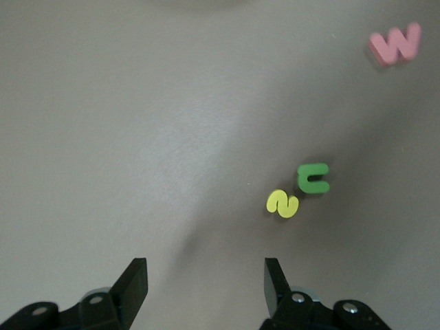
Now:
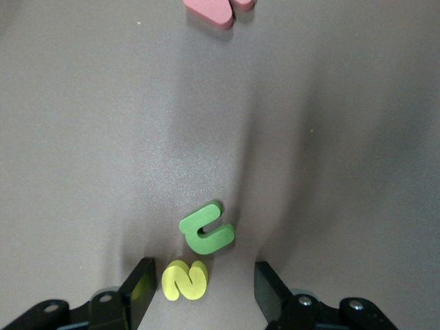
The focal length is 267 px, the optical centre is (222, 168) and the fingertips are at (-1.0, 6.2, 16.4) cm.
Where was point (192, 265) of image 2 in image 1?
[292, 196]
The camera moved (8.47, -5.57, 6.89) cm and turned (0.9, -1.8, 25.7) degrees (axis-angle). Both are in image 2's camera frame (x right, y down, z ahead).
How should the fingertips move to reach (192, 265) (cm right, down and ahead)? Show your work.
In image 1: (292, 196)
Lens distortion: small
Corrected for the turn = (292, 196) rotated by (-0.9, 1.8, -25.7) degrees = (307, 165)
Disparity in x = 307 - 192 = 115 px
Pixels from centre = 307 - 222 = 85 px
Depth = (focal length * move right - pixels from centre * move ahead) / disparity = (267 * 8.47 - 85 * 6.89) / 115 = (2261.49 - 585.65) / 115 = 1675.84 / 115 = 14.6 cm
Right of the camera = (x - centre x) * depth / focal length = (192 - 222) * 14.6 / 267 = -1.6 cm
Down from the camera = (y - centre y) * depth / focal length = (265 - 168) * 14.6 / 267 = 5.3 cm
Offset = (right, down, depth) - fingertips = (-1.6, 5.3, 14.6) - (-1.0, 6.2, 16.4) = (-0.6, -0.9, -1.8) cm
Between the fingers? maybe
